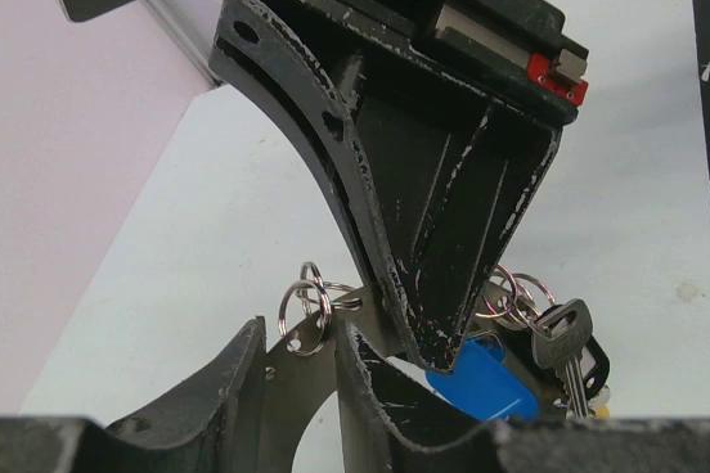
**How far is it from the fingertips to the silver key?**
Around 10.1 centimetres to the silver key.

